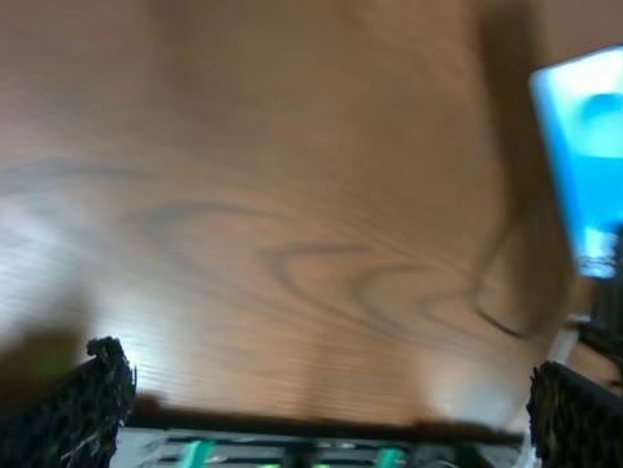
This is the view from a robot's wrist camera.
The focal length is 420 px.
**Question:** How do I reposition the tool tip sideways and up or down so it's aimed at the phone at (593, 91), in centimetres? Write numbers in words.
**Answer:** Right: eighteen centimetres; up: three centimetres.

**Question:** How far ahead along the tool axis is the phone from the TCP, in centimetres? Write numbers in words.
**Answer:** Twenty-three centimetres.

